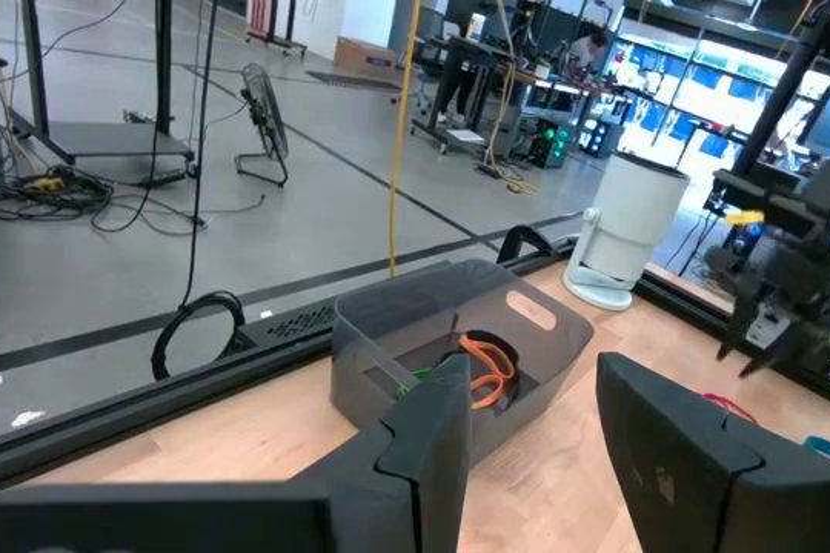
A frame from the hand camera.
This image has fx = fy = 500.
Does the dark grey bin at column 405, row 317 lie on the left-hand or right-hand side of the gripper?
My answer: left.

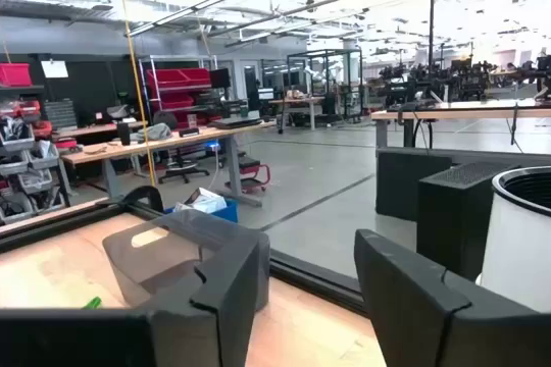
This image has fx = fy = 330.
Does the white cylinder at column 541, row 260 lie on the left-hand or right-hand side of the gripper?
My answer: right.

